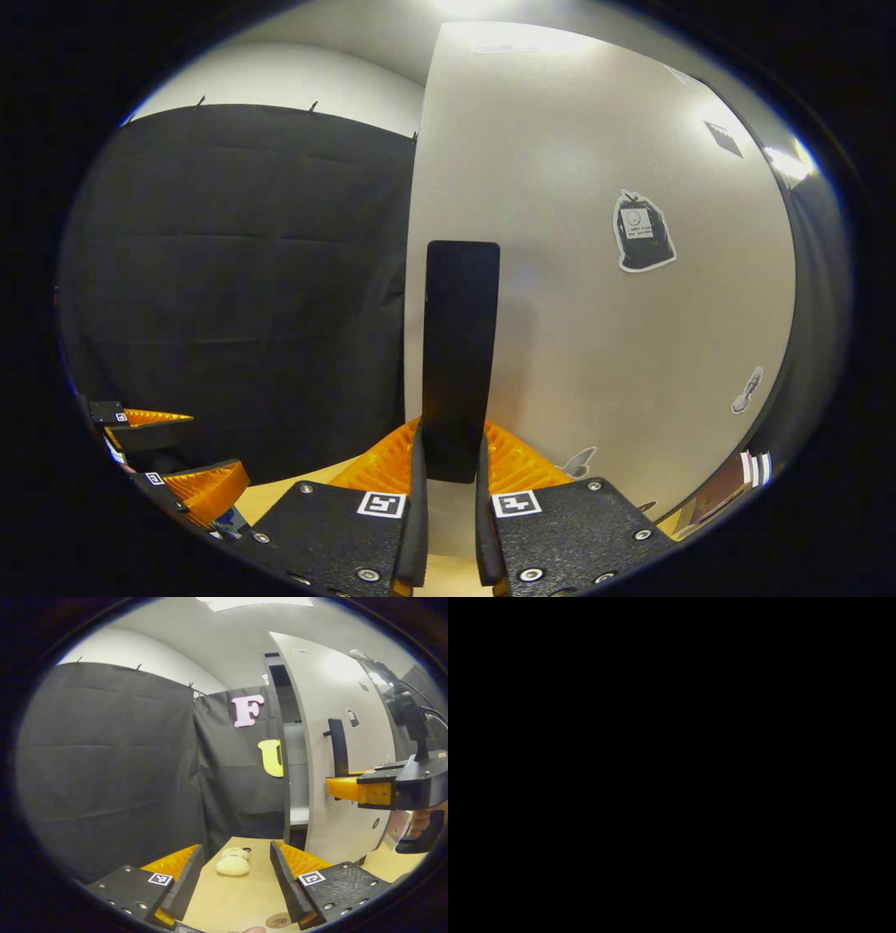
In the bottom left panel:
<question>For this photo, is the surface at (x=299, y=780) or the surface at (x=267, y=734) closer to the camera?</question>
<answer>The surface at (x=299, y=780)</answer>
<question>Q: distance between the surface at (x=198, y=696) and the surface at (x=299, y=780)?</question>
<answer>1.332 metres</answer>
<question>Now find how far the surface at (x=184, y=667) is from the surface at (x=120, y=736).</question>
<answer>1.378 metres</answer>
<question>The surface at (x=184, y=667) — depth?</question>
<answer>1.470 metres</answer>
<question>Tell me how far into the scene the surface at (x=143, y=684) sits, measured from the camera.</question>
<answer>0.916 metres</answer>
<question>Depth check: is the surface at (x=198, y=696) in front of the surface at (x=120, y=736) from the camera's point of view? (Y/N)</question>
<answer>N</answer>
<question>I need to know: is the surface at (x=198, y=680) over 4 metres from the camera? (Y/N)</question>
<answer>N</answer>
